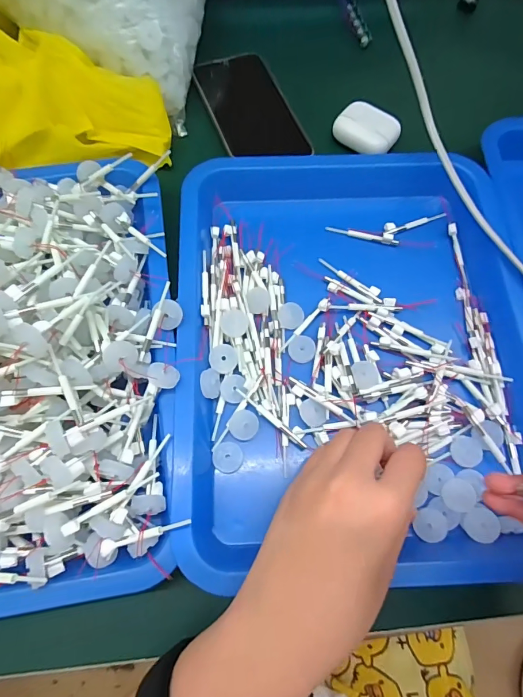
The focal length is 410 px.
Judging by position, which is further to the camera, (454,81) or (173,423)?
(454,81)

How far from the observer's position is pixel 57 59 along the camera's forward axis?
34.6 centimetres

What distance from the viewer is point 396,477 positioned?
0.212 metres

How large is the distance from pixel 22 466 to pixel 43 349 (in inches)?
2.67

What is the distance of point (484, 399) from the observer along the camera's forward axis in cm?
30.0

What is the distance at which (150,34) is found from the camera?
0.357 m

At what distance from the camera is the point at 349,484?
20.8 centimetres

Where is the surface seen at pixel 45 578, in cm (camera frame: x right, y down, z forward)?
(-12.5, 13.4, 23.5)

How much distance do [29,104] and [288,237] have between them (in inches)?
9.72

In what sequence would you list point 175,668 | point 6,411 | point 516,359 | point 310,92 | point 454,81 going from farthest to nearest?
1. point 454,81
2. point 310,92
3. point 516,359
4. point 6,411
5. point 175,668

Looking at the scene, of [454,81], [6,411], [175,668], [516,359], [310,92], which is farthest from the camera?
[454,81]

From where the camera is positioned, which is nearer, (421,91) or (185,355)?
(185,355)

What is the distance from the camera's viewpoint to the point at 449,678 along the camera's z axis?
371 mm

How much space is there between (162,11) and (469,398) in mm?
415

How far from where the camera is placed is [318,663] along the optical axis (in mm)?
179

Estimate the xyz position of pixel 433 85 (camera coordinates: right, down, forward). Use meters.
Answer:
(0.249, -0.380, 0.590)

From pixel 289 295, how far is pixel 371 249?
85mm

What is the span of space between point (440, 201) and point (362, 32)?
232mm

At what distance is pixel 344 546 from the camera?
7.65 inches

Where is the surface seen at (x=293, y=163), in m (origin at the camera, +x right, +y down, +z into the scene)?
(0.029, -0.168, 0.370)

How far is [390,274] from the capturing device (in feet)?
1.124

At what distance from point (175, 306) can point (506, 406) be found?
0.822ft

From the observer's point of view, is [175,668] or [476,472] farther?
[476,472]
